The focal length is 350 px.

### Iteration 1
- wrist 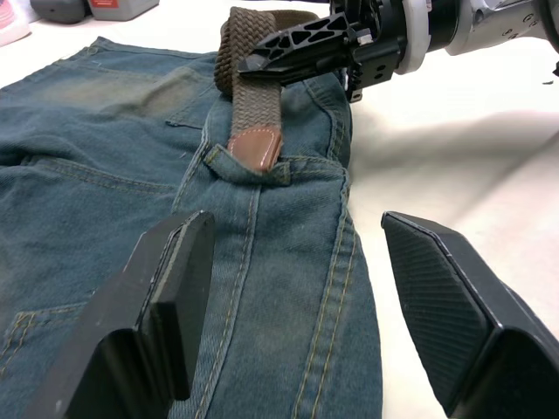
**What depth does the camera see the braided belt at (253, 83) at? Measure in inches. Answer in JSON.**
{"value_in": 9.4}

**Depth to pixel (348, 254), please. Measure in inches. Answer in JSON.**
{"value_in": 7.4}

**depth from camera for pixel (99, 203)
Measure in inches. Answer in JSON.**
{"value_in": 9.0}


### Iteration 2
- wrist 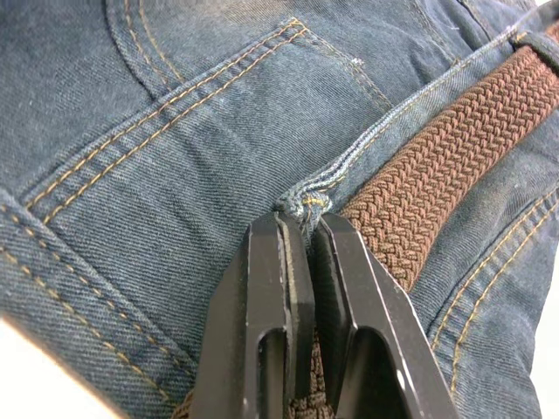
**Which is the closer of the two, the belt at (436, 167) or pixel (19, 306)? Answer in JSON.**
{"value": "pixel (19, 306)"}

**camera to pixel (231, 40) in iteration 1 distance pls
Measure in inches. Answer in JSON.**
{"value_in": 9.9}

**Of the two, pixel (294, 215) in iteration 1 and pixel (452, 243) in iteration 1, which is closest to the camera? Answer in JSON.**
{"value": "pixel (452, 243) in iteration 1"}

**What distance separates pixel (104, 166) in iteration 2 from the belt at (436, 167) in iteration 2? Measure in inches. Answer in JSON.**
{"value_in": 3.9}

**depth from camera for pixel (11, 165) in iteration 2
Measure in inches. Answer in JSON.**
{"value_in": 3.1}

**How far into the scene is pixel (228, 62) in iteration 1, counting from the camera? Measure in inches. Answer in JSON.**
{"value_in": 9.9}

